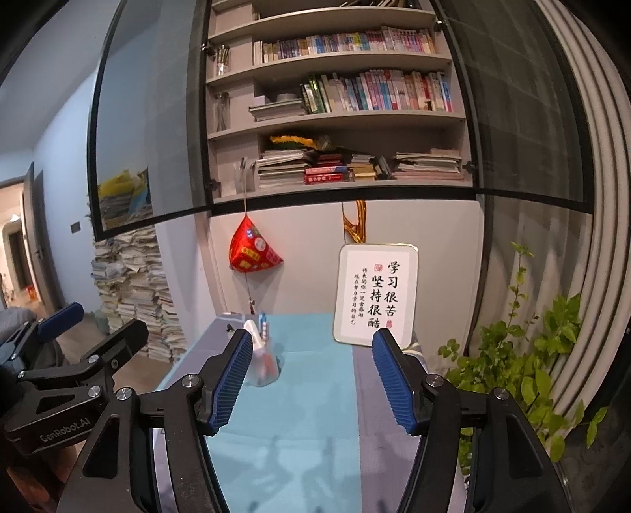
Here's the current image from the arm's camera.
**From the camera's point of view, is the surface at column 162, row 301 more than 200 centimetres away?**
No

